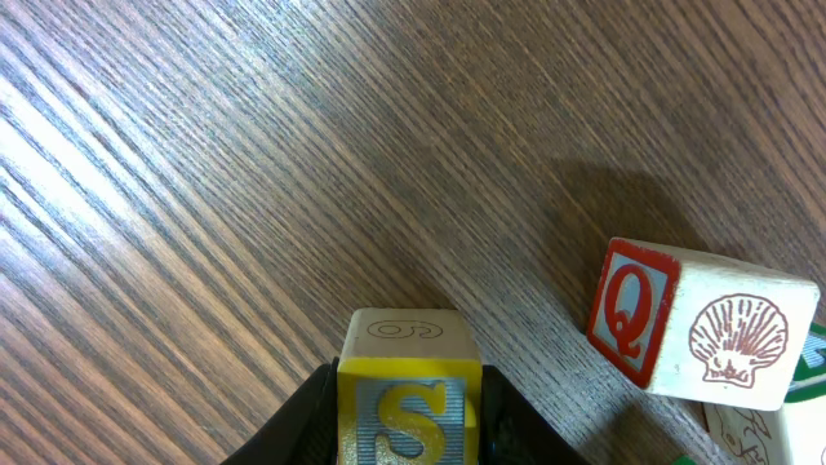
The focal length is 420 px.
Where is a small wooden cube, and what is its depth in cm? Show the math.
Location: (408, 376)
Edges: (338, 386), (480, 386)
Size in pixels = 480 - 338 = 142 px
Real size ≈ 2.8 cm
Depth = focal length · real size / size in pixels = 420 · 2.8 / 142 = 8.3 cm
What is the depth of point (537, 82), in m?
0.105
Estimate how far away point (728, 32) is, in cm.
10.4
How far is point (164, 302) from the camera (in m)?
0.111
